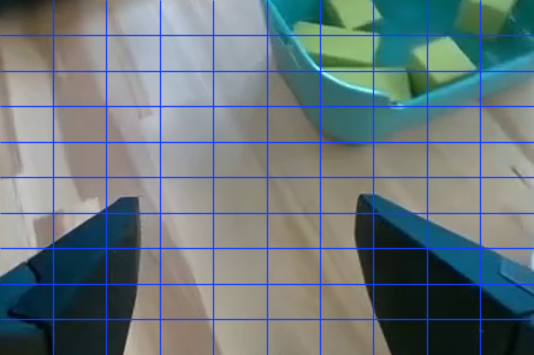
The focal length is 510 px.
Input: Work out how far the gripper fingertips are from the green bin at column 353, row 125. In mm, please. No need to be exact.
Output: 219
